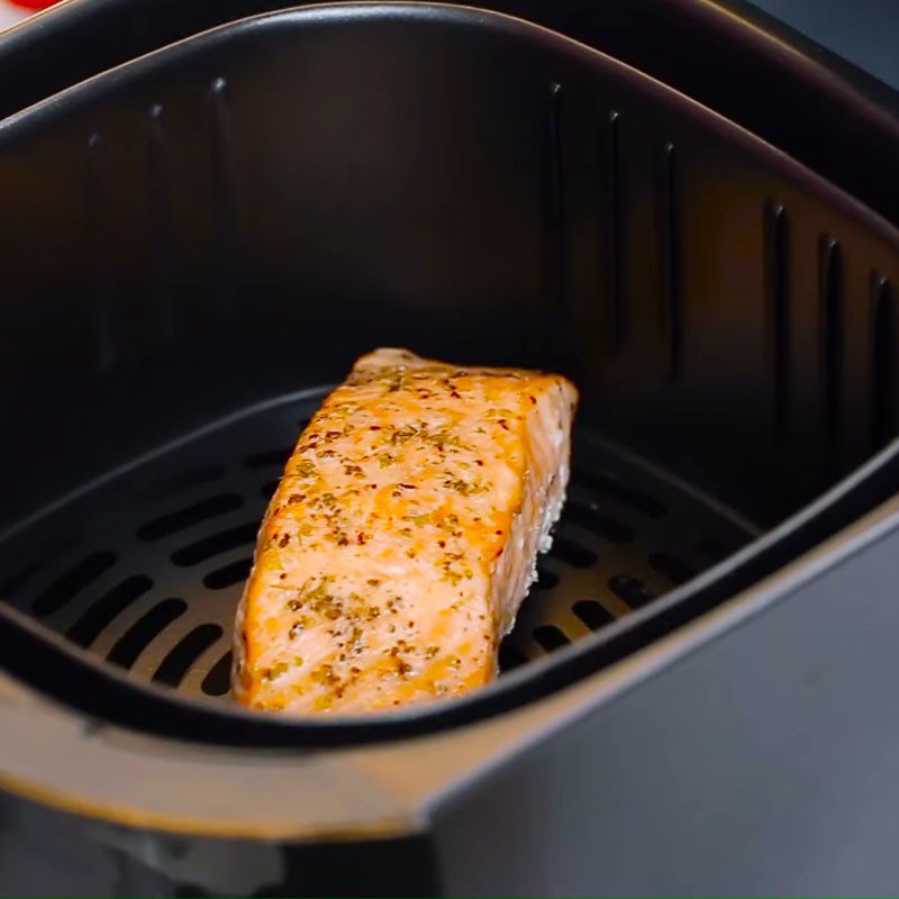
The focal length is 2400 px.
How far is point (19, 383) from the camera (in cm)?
65.6
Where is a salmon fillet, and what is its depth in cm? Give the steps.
Pixel: (403, 535)
Edges: (279, 710), (518, 370)
Size in the image = √((518 - 279)² + (710 - 370)²) = 416 px
True size ≈ 10.5 cm
Depth = focal length × true size / size in the image = 2400 × 10.5 / 416 = 60.6 cm
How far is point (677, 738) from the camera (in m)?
0.462
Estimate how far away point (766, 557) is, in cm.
47.6
